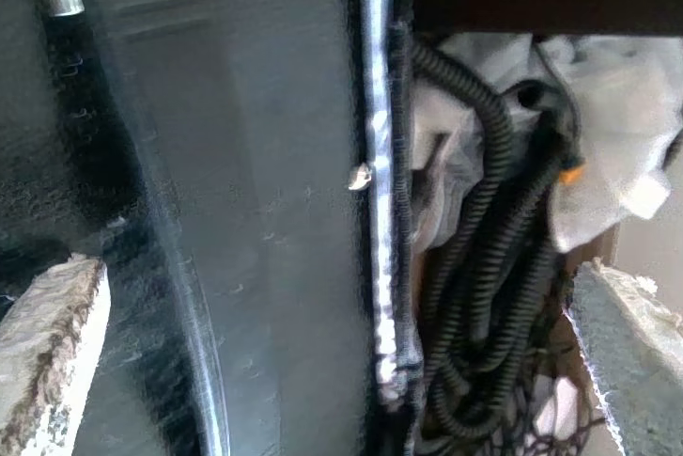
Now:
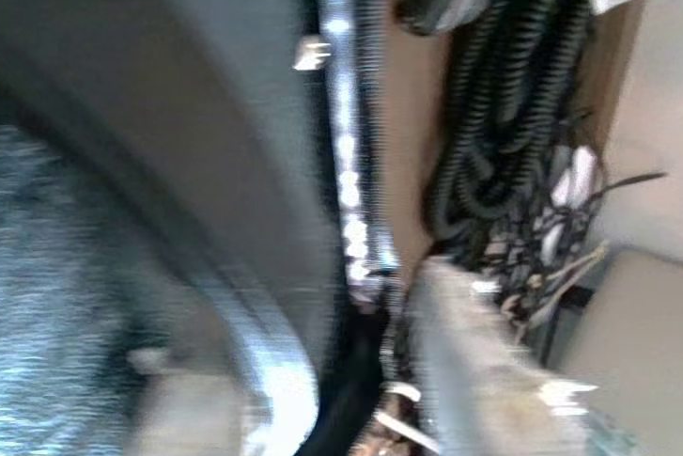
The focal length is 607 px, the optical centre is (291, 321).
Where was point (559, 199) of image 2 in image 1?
[542, 428]
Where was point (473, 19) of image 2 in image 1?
[443, 243]
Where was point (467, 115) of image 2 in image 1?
[440, 330]
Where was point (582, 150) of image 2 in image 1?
[562, 382]
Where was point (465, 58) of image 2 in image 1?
[437, 278]
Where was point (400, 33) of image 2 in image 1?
hidden
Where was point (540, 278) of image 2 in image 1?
out of view
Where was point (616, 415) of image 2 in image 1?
out of view
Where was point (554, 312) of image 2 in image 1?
out of view
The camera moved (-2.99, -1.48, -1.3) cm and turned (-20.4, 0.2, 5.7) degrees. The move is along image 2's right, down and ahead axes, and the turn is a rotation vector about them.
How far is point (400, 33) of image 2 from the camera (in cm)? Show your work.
Match in image 1: hidden, so can't triangulate
Depth by eye ≈ 41.3 cm
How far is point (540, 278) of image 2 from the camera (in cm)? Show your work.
Match in image 1: out of view, so can't triangulate
Depth by eye ≈ 79.8 cm
